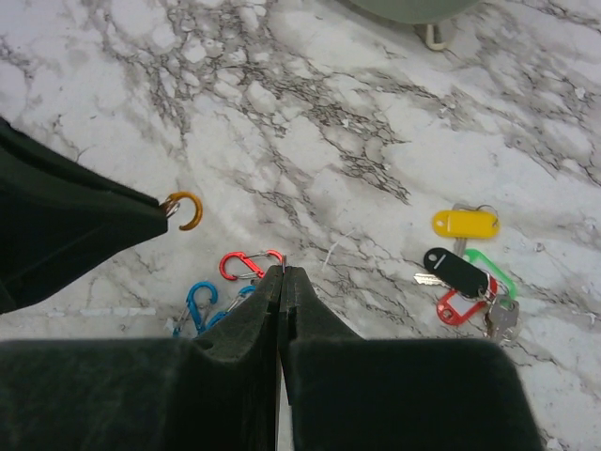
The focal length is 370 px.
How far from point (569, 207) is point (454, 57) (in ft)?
0.544

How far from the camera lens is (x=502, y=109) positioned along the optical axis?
319 millimetres

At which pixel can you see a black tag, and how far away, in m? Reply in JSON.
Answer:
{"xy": [453, 271], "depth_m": 0.271}

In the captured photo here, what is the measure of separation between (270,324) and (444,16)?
0.311 metres

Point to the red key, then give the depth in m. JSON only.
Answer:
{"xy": [458, 309], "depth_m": 0.265}

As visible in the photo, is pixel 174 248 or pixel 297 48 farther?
pixel 297 48

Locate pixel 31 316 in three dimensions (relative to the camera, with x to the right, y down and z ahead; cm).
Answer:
(-21.8, 7.2, 29.4)

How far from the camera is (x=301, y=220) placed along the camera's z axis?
301mm

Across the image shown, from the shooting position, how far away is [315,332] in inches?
3.22

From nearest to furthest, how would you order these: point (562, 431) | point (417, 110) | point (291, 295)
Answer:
point (291, 295), point (562, 431), point (417, 110)

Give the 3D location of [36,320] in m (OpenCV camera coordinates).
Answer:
(-0.213, 0.075, 0.293)

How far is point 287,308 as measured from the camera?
97mm

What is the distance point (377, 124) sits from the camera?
1.064 ft

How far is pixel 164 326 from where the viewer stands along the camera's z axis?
0.928 feet

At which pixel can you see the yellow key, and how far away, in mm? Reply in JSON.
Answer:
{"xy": [466, 224], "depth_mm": 283}

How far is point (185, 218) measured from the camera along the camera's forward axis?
0.311 metres

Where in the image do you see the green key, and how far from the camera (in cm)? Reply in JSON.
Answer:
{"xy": [495, 270], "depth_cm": 27.0}

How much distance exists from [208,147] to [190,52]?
114 millimetres

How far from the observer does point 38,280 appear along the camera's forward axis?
6.67 inches

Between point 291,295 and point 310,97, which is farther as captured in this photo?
point 310,97

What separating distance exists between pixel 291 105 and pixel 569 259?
0.258 meters
